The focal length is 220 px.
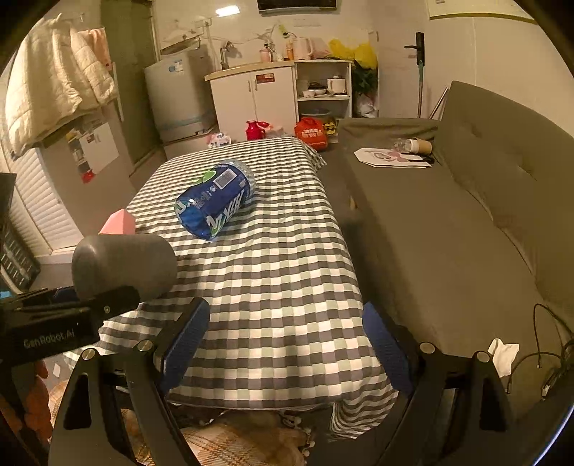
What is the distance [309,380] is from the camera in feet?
0.482

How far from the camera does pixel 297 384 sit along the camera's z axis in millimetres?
146

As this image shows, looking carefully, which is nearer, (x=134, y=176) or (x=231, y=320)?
(x=231, y=320)

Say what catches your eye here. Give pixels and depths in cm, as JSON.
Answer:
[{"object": "cup", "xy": [124, 265], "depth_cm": 14.0}]

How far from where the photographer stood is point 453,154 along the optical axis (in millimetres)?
726

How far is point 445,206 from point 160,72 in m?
2.146

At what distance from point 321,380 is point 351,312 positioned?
6.7cm

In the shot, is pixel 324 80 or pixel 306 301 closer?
pixel 306 301

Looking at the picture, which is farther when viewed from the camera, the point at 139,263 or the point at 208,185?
the point at 208,185

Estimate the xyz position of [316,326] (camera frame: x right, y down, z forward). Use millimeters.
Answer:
(25, 74, 180)

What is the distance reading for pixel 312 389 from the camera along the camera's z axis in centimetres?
14.1

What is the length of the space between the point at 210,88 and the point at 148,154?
840 millimetres

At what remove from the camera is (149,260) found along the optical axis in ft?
0.565

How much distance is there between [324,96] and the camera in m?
1.657

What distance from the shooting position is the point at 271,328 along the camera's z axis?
0.185 meters

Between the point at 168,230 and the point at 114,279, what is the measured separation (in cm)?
19.1

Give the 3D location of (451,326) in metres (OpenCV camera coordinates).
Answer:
(0.334, 0.175, 0.332)

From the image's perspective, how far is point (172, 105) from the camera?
1.456m
